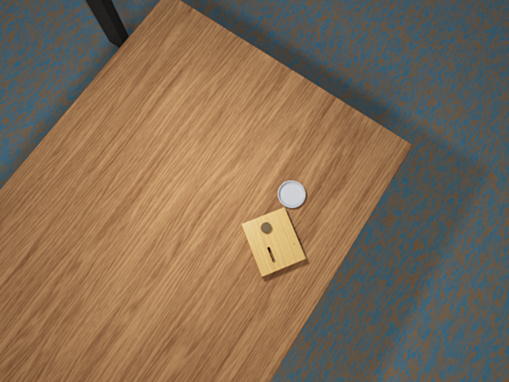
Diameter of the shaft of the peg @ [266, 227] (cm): 3.1 cm
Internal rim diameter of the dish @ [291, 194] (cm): 7.8 cm
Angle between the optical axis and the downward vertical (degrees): 12 deg
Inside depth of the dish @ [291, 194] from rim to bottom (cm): 1.4 cm
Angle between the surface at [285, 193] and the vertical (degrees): 90 deg
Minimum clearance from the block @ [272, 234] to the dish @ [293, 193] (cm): 0.7 cm
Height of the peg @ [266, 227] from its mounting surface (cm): 1.1 cm
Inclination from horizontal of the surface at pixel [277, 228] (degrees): 0 deg
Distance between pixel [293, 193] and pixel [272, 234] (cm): 14.7 cm
